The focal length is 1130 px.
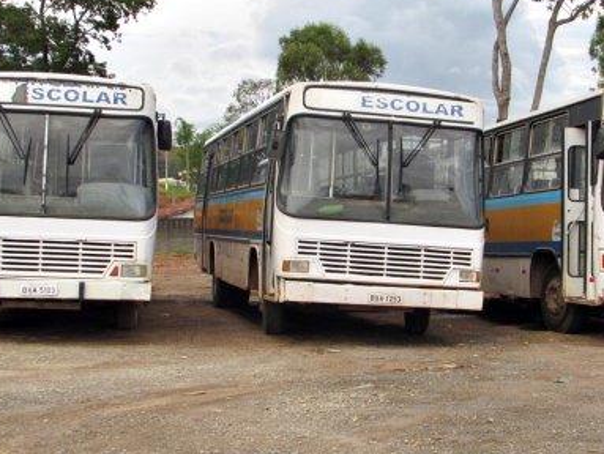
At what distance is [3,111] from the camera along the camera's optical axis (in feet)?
45.7

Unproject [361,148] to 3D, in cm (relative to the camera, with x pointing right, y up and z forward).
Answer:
(72, 94, 1360)

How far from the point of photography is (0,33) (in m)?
27.8

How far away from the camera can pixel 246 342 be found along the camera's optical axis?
1433 cm

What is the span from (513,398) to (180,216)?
5828 centimetres

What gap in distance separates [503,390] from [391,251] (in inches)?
150

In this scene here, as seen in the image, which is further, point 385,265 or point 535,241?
point 535,241

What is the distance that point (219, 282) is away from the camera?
810 inches

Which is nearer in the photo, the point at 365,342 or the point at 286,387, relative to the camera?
the point at 286,387

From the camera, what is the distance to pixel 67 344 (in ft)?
45.1

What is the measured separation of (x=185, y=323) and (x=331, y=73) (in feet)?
104

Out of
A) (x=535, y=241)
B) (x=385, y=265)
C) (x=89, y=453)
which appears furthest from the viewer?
(x=535, y=241)

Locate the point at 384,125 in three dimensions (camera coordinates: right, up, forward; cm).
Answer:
(100, 124, 1374)

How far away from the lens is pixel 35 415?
8.83m

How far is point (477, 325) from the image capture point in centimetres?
1804

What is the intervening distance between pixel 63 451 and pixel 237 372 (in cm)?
368

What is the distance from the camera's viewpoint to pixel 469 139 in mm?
13955

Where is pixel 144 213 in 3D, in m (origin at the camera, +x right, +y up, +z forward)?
(-1.91, 0.16, 13.86)

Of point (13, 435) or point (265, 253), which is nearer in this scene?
point (13, 435)

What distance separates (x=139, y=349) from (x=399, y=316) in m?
6.66

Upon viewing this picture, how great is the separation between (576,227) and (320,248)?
12.3 ft

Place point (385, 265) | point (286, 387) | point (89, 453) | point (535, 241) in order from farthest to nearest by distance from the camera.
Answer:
point (535, 241)
point (385, 265)
point (286, 387)
point (89, 453)

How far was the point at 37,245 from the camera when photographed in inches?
530
